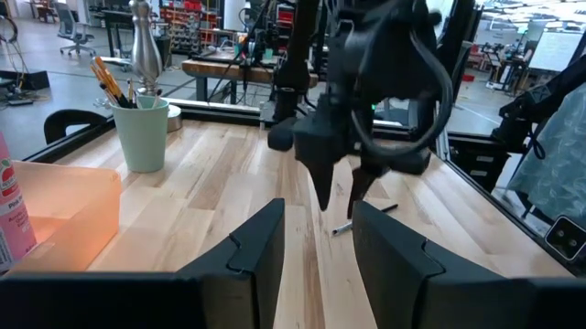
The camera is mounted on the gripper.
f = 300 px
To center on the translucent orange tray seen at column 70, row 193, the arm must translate left.
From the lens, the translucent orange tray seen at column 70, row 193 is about 34.3 centimeters away.
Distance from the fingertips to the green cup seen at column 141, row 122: 41.1 centimeters.
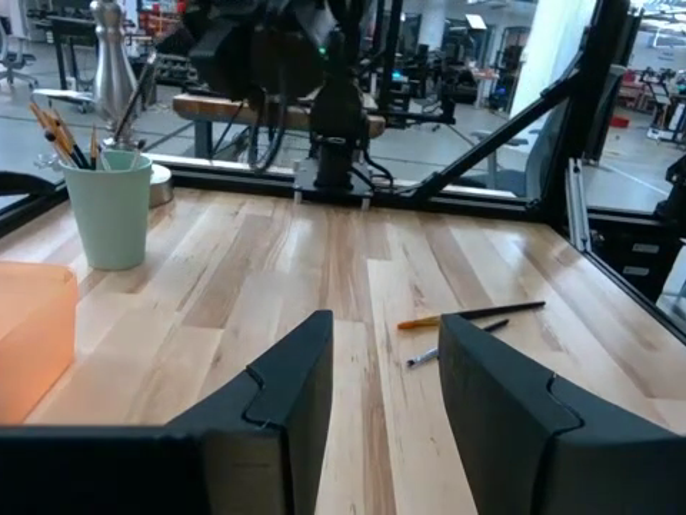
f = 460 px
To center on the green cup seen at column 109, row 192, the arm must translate left.
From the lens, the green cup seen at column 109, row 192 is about 43.4 centimeters away.
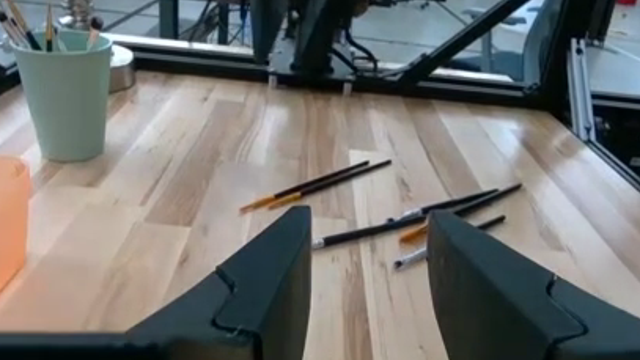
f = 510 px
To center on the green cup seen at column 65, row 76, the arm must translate left.
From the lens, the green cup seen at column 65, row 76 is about 43.4 centimeters away.
